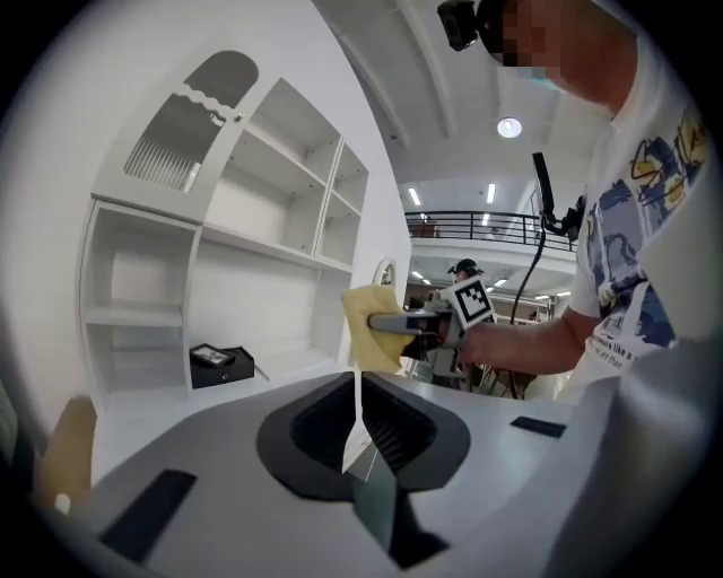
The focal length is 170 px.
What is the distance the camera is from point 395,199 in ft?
6.48

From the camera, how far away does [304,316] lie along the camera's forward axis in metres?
0.97

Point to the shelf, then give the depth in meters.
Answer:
[261, 243], 0.491 meters

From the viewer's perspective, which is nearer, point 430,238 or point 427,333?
point 427,333

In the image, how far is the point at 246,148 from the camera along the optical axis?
418 mm

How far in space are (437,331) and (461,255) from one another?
4575 millimetres

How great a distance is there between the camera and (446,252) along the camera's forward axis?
416.4 centimetres

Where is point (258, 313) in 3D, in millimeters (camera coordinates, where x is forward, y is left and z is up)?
(726, 473, -114)

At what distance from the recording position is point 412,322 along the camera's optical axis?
24.4cm

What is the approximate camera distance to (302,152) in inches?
29.83

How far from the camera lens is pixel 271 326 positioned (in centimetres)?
79.6

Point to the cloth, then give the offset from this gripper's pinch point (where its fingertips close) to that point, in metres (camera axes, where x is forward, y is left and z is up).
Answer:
(362, 322), offset (0.153, 0.004, 0.001)

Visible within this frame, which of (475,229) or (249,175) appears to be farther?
(475,229)

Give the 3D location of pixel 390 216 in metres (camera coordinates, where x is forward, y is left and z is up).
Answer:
(1.865, -0.356, 0.844)

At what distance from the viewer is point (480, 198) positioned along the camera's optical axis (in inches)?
159.70

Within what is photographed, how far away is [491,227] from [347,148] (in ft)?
16.12

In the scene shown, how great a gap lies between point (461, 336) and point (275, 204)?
0.88m

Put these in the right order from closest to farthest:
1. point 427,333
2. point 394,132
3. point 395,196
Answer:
1. point 427,333
2. point 395,196
3. point 394,132

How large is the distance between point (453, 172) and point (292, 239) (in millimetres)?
5306
